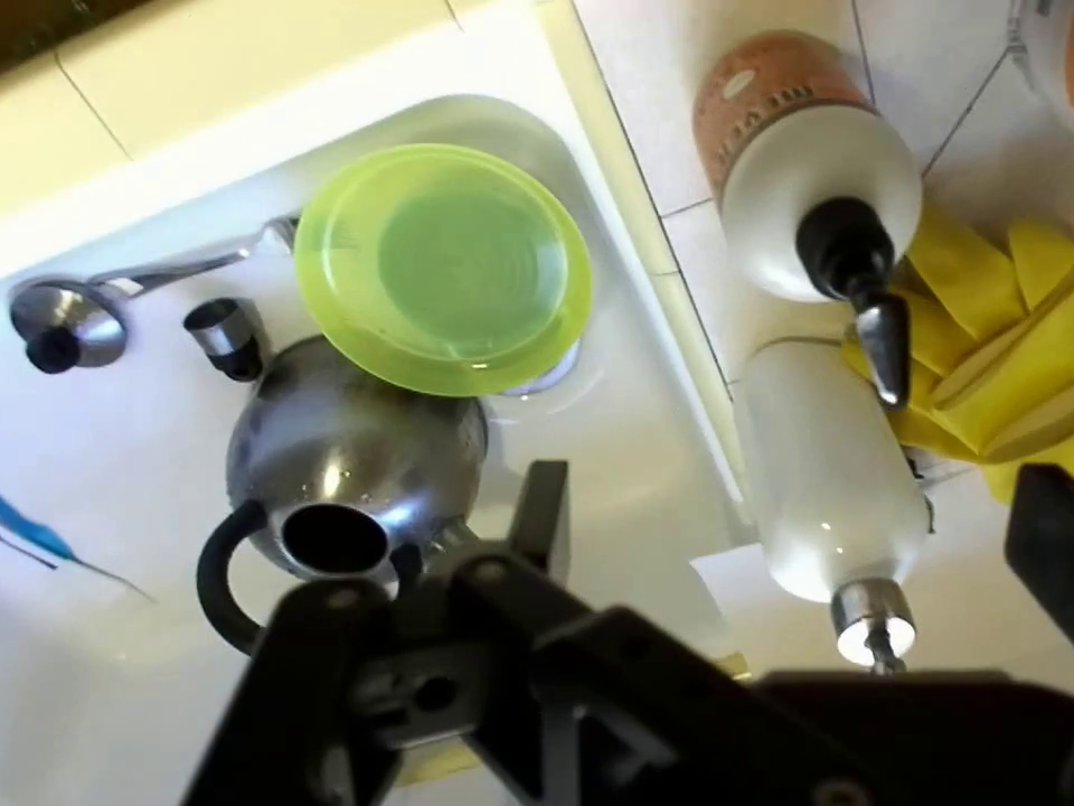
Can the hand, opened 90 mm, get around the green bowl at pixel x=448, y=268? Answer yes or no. No
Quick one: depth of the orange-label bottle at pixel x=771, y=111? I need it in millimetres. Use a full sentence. Relative to the camera, the orange-label bottle at pixel x=771, y=111 sits at a depth of 276 mm.
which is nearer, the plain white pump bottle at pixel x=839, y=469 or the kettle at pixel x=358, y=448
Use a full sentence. Of the two, the plain white pump bottle at pixel x=839, y=469 and the kettle at pixel x=358, y=448, the one nearest the camera is the plain white pump bottle.
